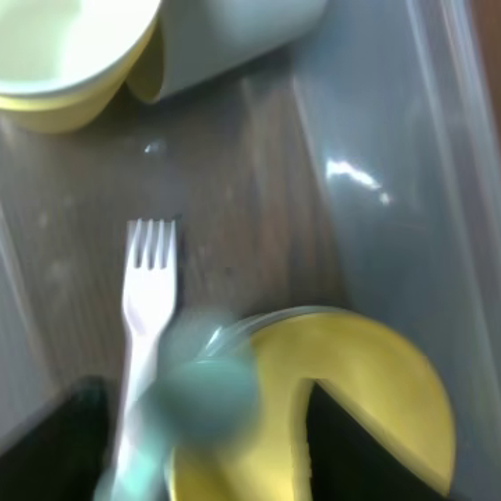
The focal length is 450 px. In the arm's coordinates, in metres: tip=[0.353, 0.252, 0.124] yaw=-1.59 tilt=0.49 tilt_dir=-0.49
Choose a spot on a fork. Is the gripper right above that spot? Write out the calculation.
Fork: at (150, 269)
Spot straight below the gripper: (137, 320)
Error right in the picture ≈ 0.007 m
Error up in the picture ≈ 0.025 m
Picture right, in the arm's axes = (cos(yaw), sin(yaw)) = (cos(-1.59), sin(-1.59)) = (-0.019, -1.000)
Picture up, in the arm's axes = (-sin(yaw), cos(yaw)) = (1.000, -0.019)
Move = error right * picture right + error up * picture up = 0.007 * (-0.019, -1.000) + 0.025 * (1.000, -0.019) = (0.025, -0.007) m
Target = tip + move = (0.353, 0.252) + (0.025, -0.007) = (0.378, 0.245) m
Distance to move = sqrt(0.025^2 + (-0.007)^2) = 0.026 m
Lined up (within 0.02 m)? 0.026 >= 0.02, so no
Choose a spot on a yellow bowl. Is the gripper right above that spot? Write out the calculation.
Yellow bowl: at (333, 347)
Spot straight below the gripper: (137, 320)
Error right in the picture ≈ 0.074 m
Error up in the picture ≈ -0.005 m
Picture right, in the arm's axes = (cos(yaw), sin(yaw)) = (cos(-1.59), sin(-1.59)) = (-0.019, -1.000)
Picture up, in the arm's axes = (-sin(yaw), cos(yaw)) = (1.000, -0.019)
Move = error right * picture right + error up * picture up = 0.074 * (-0.019, -1.000) + (-0.005) * (1.000, -0.019) = (-0.006, -0.074) m
Target = tip + move = (0.353, 0.252) + (-0.006, -0.074) = (0.347, 0.178) m
Distance to move = sqrt((-0.006)^2 + (-0.074)^2) = 0.074 m
Lined up (within 0.02 m)? 0.074 >= 0.02, so no
